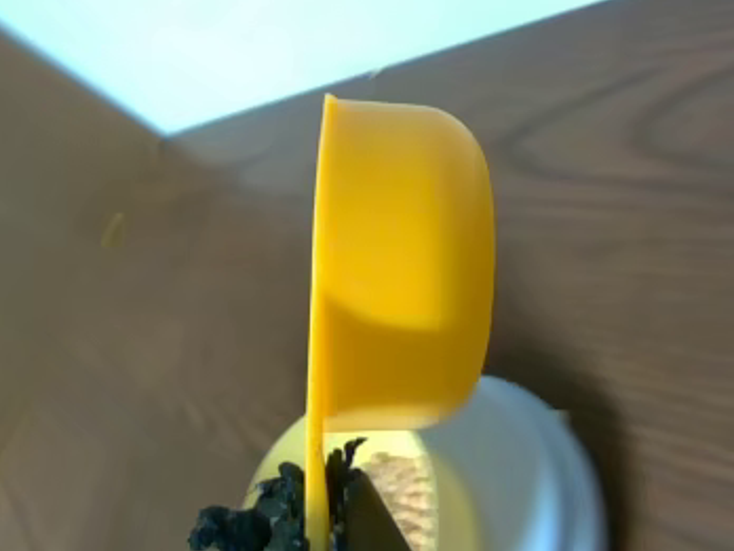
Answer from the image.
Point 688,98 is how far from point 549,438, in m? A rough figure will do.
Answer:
0.20 m
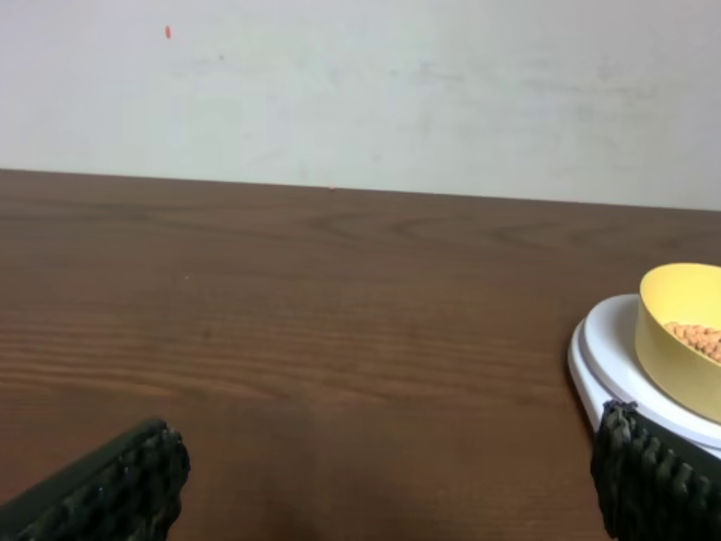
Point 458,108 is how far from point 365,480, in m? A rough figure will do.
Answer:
0.44 m
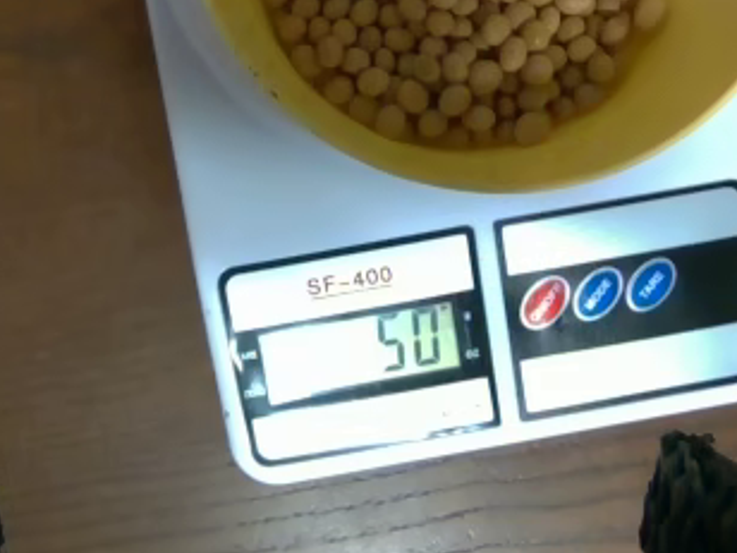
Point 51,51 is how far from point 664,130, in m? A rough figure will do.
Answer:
0.17 m
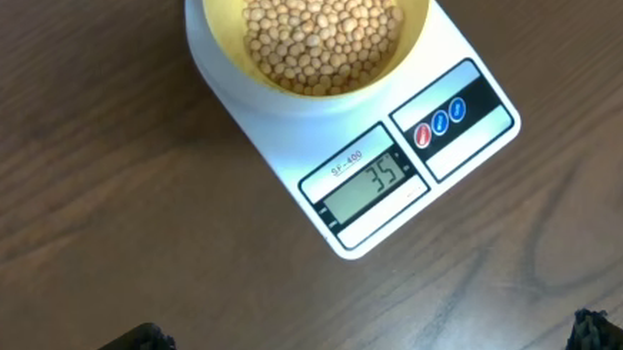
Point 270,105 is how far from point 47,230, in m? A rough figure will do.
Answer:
0.18 m
